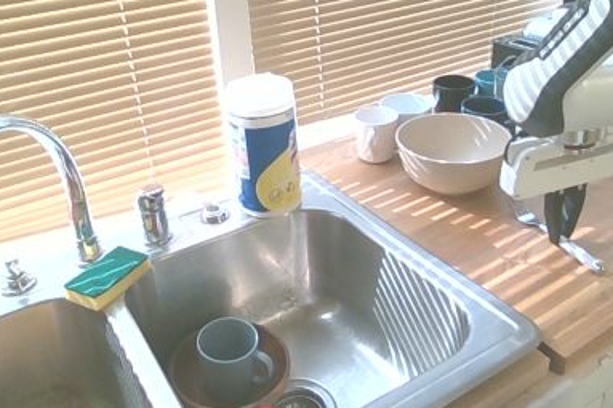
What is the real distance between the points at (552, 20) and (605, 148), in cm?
20.3
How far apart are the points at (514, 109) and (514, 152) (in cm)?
13.3
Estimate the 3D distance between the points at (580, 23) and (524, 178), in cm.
28.6
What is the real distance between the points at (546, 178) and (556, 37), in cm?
27.0
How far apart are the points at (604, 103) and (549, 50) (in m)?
0.096
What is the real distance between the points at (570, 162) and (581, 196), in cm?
7.0
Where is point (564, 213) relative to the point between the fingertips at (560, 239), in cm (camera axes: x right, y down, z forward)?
-0.9, -4.2, -3.2
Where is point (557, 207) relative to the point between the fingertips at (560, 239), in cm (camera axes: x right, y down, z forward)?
-2.1, -5.2, -4.0
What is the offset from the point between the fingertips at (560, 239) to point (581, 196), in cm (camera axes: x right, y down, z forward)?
1.5, -6.7, -3.5
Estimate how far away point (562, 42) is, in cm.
62.8
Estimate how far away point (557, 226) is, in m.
0.890
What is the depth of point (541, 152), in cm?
82.3
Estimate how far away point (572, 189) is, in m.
0.875
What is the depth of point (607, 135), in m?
0.816
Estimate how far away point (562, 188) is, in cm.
85.9
